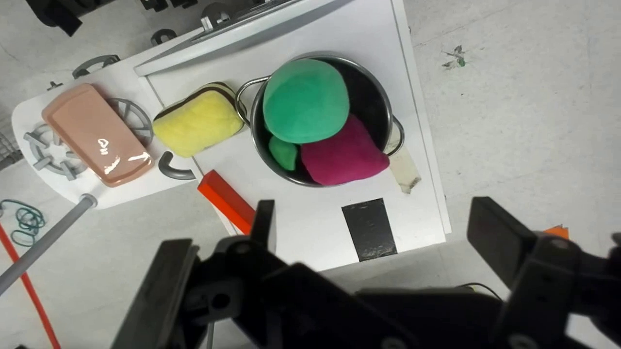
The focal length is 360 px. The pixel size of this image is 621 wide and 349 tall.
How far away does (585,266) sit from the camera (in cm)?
11.1

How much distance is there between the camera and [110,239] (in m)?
1.539

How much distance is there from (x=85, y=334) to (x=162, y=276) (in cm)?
223.9

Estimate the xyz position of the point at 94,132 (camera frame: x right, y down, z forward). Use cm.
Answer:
(-46.4, -9.2, 76.7)

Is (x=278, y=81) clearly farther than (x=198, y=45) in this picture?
No

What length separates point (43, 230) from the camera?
151.6cm

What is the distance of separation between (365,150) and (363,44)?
3.95 inches

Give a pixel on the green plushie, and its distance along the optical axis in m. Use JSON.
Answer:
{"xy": [305, 101], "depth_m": 0.246}

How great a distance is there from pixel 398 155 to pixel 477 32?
882mm

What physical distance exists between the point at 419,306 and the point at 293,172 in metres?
0.254

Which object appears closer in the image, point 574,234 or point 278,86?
point 278,86

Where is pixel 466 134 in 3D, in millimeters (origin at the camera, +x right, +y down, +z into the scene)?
(527, -135, 1197)

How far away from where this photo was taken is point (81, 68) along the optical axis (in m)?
0.807

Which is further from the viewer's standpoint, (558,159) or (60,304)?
(60,304)

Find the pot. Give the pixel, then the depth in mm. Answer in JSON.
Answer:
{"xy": [369, 92], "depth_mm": 296}

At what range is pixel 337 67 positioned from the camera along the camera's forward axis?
29.0cm

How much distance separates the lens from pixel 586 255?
117mm

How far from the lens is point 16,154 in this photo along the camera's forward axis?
4.027ft

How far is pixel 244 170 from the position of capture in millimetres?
394
